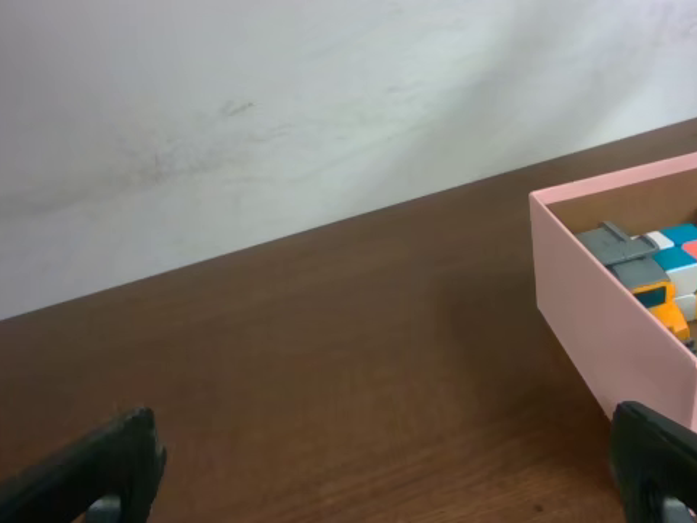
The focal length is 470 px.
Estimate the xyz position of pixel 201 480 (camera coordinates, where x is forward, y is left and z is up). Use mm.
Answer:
(318, 96, -144)

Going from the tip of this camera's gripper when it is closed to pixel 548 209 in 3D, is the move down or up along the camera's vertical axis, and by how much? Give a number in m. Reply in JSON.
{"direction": "up", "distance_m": 0.068}

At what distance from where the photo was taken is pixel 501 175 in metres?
0.628

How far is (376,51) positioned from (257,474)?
1.496 feet

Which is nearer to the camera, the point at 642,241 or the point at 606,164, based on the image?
the point at 642,241

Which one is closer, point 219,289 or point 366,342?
point 366,342

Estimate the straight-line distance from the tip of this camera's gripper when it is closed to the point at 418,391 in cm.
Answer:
24.9

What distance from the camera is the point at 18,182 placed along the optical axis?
0.564 metres

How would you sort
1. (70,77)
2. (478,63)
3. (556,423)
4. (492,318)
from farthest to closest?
(478,63) > (70,77) > (492,318) > (556,423)

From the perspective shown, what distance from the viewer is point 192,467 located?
13.00 inches

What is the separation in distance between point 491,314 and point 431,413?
112 millimetres

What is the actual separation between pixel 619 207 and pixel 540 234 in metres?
0.065

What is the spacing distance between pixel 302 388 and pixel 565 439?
0.193m

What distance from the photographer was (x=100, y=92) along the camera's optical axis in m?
0.532

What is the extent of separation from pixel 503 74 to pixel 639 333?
0.453m

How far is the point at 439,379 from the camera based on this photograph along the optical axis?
1.107 ft

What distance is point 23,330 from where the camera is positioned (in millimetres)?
590

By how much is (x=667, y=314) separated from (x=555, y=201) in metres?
0.105

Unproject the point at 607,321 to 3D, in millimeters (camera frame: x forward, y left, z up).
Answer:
(241, -139, -32)

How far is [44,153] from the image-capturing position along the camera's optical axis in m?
0.554

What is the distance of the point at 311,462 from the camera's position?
0.305m

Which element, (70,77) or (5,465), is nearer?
(5,465)

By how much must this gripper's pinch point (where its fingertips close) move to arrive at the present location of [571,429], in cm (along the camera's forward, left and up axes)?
(17.7, -12.7, -6.7)

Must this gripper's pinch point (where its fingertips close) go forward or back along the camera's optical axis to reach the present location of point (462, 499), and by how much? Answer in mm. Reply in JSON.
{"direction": "forward", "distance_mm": 160}

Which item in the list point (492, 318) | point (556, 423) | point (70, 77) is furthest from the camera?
point (70, 77)

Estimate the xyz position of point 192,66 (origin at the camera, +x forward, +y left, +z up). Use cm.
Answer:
(53.1, 16.9, 21.4)

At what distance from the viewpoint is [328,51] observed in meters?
0.538
